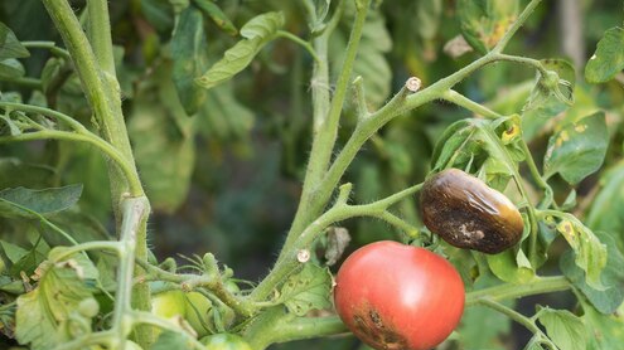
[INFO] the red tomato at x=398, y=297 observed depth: 30.4 inches
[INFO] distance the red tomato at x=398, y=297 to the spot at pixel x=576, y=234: 4.1 inches
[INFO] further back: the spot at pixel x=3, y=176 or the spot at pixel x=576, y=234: the spot at pixel x=3, y=176
